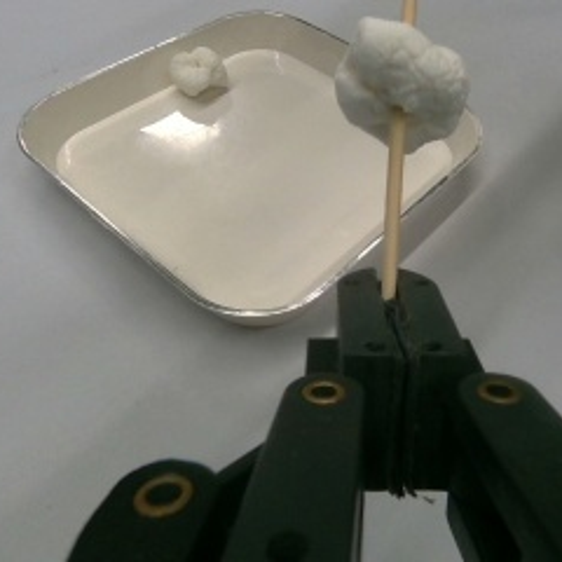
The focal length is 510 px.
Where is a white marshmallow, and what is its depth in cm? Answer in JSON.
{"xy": [401, 73], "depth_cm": 10.2}
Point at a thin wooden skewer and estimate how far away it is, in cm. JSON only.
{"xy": [396, 125], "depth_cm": 11.6}
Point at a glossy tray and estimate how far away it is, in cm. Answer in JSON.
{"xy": [232, 176], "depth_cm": 21.3}
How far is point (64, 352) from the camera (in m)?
0.16
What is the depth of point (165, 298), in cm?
17.8
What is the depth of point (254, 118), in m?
0.24
